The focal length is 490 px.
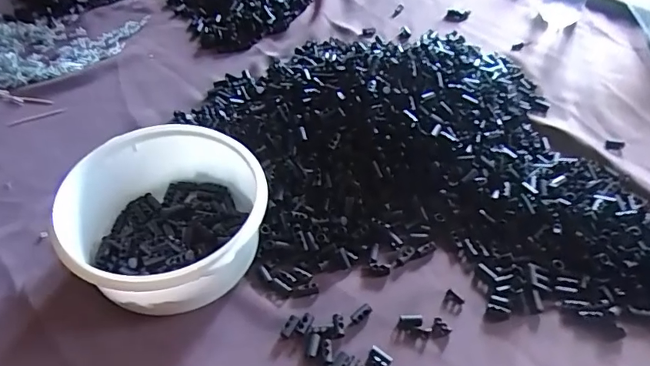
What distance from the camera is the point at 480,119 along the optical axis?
0.507 m

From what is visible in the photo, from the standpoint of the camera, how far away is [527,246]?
1.441ft

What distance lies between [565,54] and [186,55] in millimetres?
506

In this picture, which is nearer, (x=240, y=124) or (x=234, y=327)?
(x=234, y=327)

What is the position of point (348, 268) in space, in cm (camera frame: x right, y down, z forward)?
(2.1, 7.6, 43.3)

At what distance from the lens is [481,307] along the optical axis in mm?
415

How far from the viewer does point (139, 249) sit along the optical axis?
0.414m

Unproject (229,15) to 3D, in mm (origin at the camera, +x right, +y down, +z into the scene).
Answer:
(-130, -228, 663)

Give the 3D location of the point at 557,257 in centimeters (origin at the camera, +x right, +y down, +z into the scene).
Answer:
(20.6, 6.6, 43.1)

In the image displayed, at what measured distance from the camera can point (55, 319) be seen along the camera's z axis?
394 millimetres

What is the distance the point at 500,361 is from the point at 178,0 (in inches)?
25.28

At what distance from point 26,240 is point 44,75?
0.247 metres

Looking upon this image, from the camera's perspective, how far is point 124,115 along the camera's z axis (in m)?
0.555

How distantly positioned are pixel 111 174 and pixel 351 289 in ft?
0.781

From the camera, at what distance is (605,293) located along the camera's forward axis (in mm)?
414

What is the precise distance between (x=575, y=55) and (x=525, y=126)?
0.624 ft

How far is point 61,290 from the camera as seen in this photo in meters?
0.419

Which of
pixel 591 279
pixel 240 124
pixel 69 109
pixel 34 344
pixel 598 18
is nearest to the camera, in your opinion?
pixel 34 344

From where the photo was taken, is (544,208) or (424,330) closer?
(424,330)

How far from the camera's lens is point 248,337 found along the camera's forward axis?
0.393 m

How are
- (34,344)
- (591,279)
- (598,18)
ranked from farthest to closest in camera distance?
(598,18), (591,279), (34,344)

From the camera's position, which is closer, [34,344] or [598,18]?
[34,344]

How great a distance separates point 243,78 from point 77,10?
11.51 inches
